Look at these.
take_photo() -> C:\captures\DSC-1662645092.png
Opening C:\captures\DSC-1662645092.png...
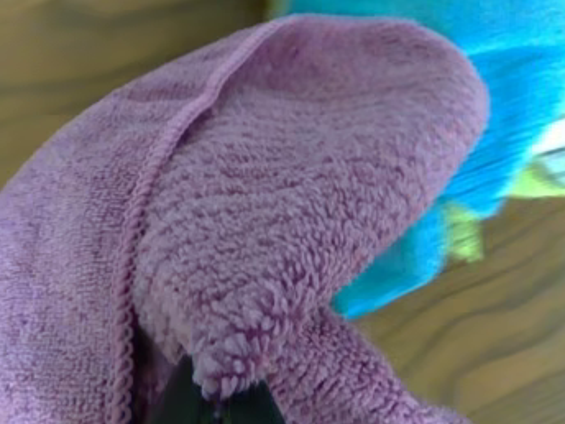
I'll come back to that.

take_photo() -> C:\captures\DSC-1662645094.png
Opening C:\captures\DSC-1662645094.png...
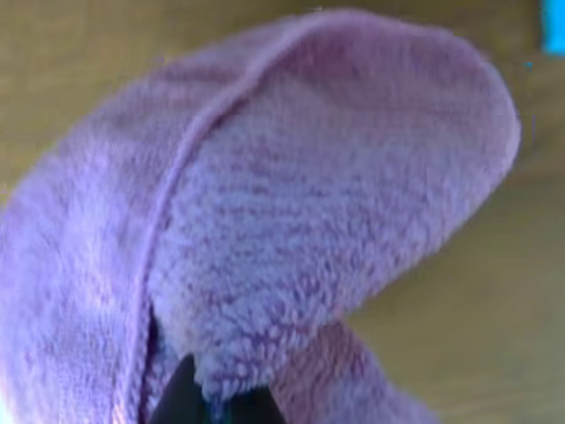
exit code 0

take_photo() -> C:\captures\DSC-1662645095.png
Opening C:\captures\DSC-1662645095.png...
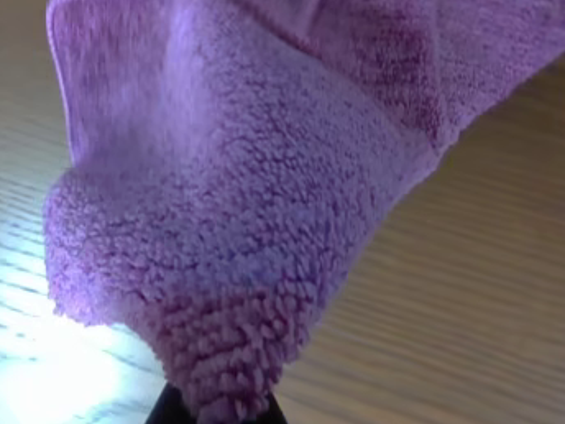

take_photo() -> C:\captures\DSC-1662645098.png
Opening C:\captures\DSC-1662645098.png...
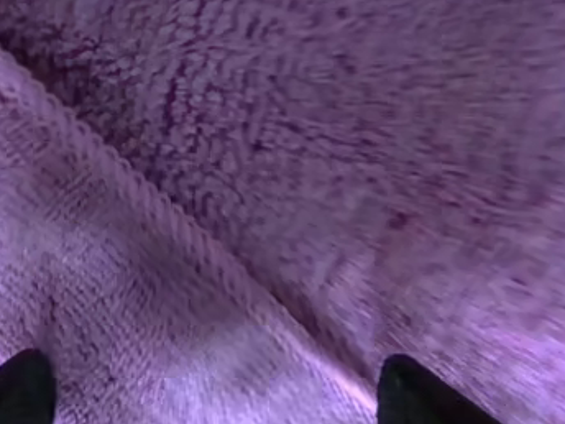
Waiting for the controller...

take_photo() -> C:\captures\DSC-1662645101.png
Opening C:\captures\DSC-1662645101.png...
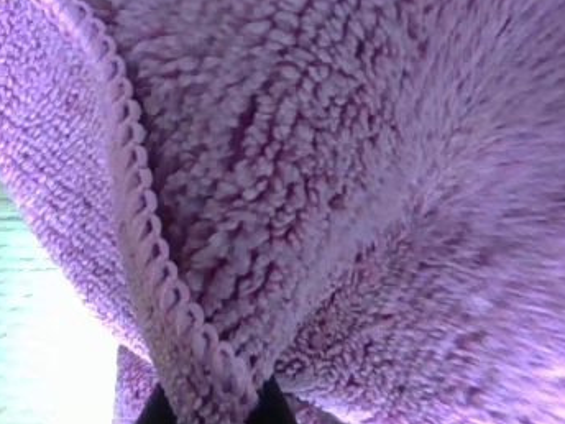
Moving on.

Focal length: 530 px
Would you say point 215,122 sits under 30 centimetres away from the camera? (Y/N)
Y.

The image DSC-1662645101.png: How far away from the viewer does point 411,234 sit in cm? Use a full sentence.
Point 411,234 is at a depth of 12.2 centimetres.

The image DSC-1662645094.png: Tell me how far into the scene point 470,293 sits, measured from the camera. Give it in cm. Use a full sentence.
The range from the camera to point 470,293 is 32.8 centimetres.

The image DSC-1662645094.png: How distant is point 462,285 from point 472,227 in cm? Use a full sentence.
From point 472,227 to point 462,285 it is 3.4 centimetres.

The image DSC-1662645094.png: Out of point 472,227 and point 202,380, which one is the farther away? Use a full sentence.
Measured from the camera, the farther of point 472,227 and point 202,380 is point 472,227.

